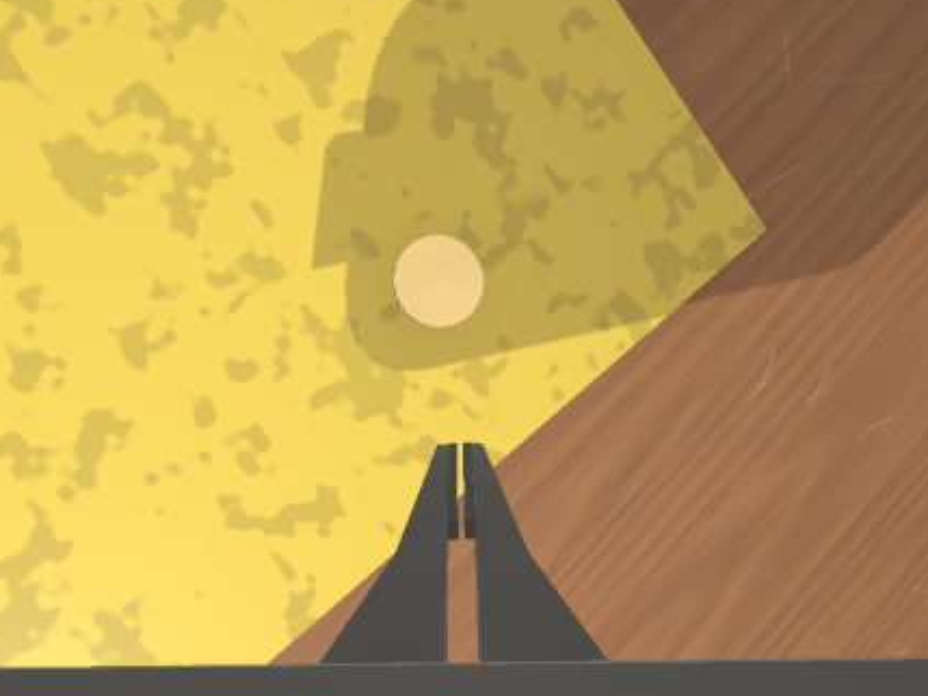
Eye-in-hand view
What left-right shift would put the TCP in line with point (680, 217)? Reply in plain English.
5.5 cm to the right or so.
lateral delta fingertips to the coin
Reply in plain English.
About 0.5 cm to the left, I think.
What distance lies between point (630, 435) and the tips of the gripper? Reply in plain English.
The fingertips are 6.3 cm from point (630, 435).
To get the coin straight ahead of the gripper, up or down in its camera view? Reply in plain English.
Up, in the camera frame.
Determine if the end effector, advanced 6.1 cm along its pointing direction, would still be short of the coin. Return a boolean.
False
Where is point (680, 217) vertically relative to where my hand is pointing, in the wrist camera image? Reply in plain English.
Move 2.7 cm up.
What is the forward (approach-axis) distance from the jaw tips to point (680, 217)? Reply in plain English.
Close to 6.5 cm.
